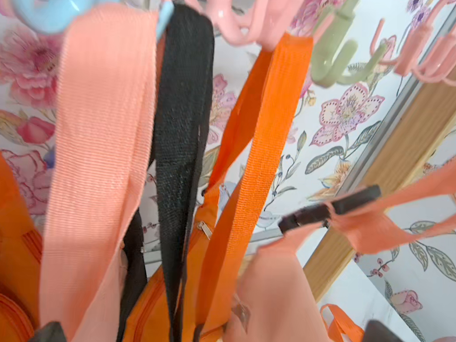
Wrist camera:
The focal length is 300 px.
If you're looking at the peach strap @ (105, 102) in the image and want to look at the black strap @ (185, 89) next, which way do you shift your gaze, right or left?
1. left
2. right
2

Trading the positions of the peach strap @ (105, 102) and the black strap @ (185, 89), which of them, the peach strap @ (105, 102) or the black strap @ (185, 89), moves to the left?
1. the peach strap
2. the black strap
2

